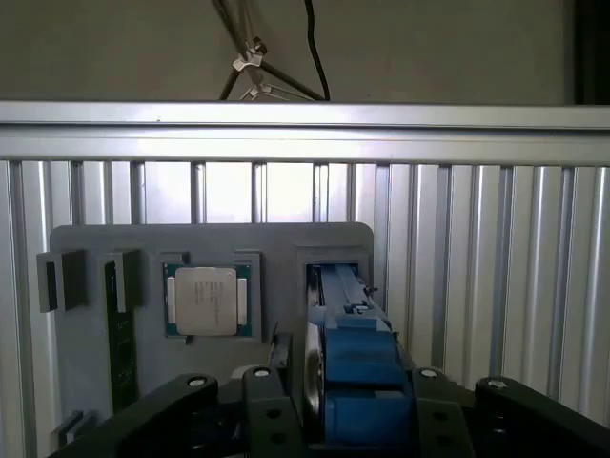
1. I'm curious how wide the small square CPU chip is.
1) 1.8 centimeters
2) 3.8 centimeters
2
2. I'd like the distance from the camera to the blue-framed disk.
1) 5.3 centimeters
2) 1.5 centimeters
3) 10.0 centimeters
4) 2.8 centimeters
3
